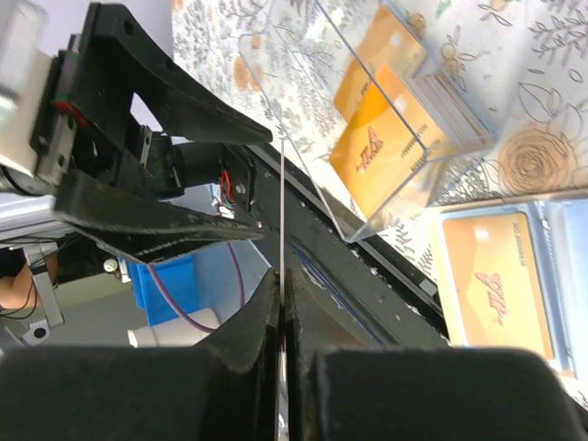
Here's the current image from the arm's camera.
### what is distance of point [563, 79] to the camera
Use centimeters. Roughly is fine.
19 cm.

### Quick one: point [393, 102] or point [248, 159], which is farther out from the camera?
Point [248, 159].

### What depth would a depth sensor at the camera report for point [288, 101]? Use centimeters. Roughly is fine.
40 cm.

